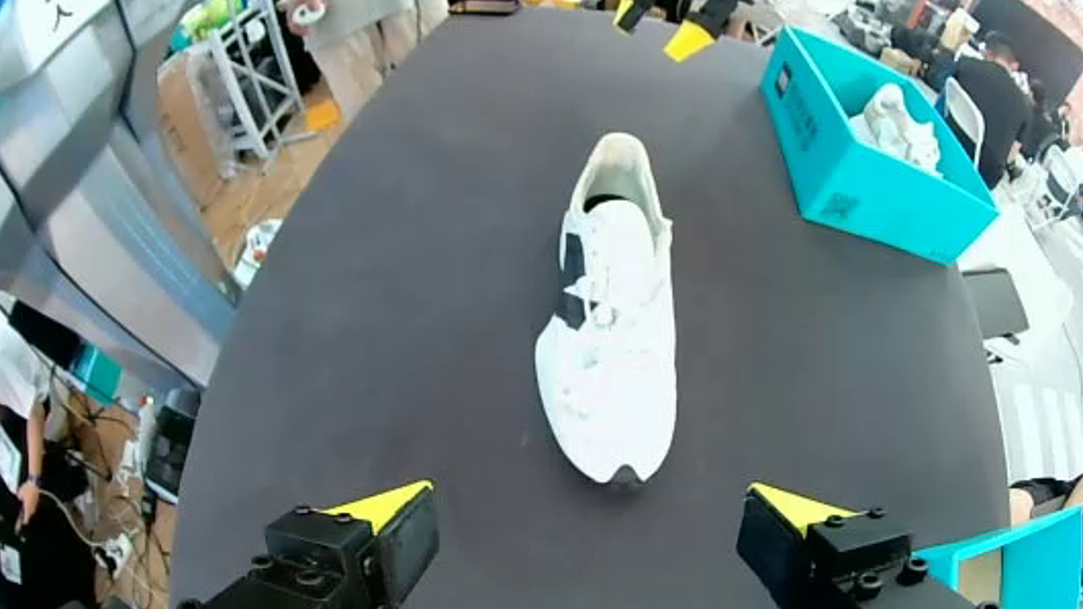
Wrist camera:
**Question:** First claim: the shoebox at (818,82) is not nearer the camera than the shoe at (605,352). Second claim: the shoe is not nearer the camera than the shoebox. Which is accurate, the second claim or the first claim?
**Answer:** The first claim.

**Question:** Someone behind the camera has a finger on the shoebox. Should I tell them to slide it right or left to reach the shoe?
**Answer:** Left.

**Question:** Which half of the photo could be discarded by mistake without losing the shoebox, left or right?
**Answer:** Left.

